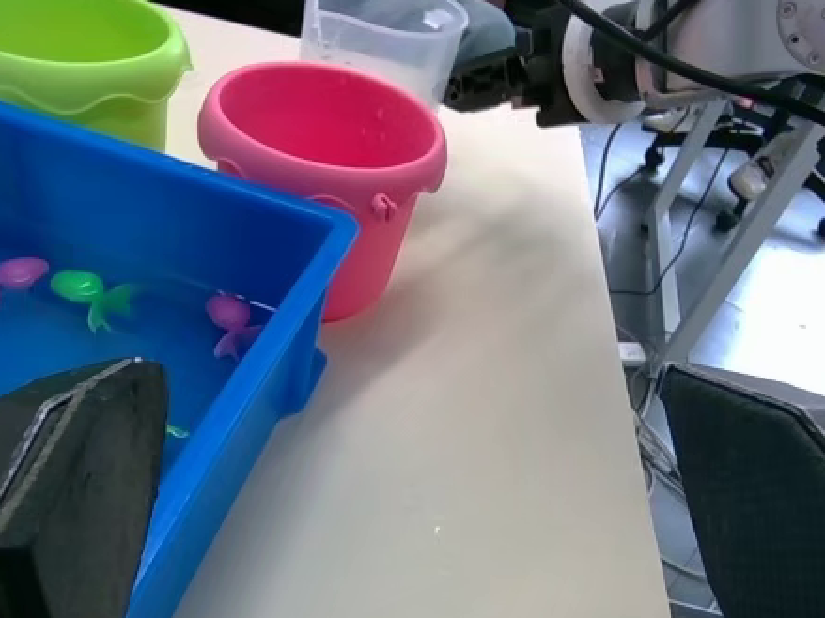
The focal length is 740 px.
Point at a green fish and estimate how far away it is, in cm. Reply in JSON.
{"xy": [83, 288], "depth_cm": 34.8}
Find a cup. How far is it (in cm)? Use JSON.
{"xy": [329, 134], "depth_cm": 40.5}
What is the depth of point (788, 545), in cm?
7.2
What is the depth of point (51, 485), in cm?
6.3
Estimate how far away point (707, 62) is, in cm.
34.9
